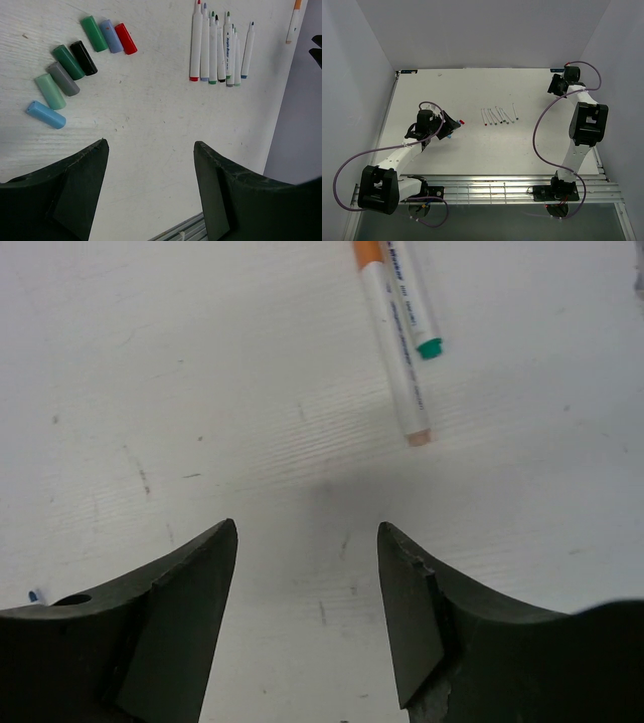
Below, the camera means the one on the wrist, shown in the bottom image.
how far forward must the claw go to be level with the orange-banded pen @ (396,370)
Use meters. ~0.09 meters
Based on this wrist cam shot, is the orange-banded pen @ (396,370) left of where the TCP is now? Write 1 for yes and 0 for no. 0
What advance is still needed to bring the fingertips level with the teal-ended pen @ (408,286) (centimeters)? ~12 centimeters
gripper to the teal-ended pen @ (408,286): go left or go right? right
